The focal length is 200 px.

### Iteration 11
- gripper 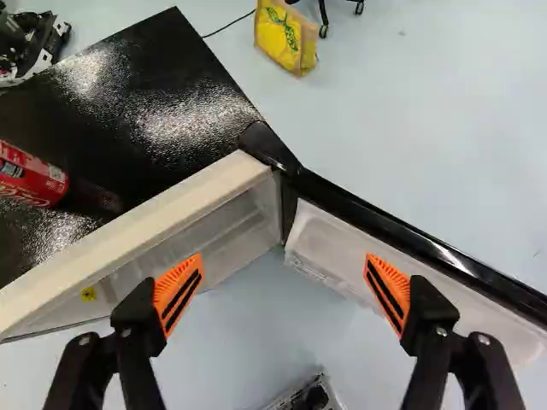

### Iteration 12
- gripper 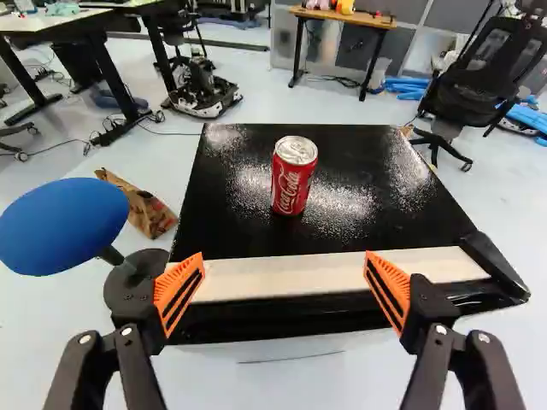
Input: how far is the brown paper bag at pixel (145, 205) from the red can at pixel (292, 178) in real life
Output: Straight line: 0.983 metres.
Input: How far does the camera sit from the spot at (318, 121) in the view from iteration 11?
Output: 1.260 metres.
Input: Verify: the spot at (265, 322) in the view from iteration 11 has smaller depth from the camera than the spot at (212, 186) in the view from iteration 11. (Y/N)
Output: N
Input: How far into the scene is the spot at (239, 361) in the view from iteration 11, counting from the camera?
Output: About 0.891 metres.
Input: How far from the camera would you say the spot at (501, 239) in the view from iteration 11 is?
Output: About 1.045 metres.
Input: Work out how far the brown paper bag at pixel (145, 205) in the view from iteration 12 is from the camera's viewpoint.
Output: 0.976 metres or so.
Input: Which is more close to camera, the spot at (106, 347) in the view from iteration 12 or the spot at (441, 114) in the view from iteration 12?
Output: The spot at (106, 347) in the view from iteration 12, by the look of it.
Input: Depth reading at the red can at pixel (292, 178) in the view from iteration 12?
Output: Estimated at 0.256 metres.
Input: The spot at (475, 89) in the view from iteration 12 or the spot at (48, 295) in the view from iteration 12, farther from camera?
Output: Farther: the spot at (475, 89) in the view from iteration 12
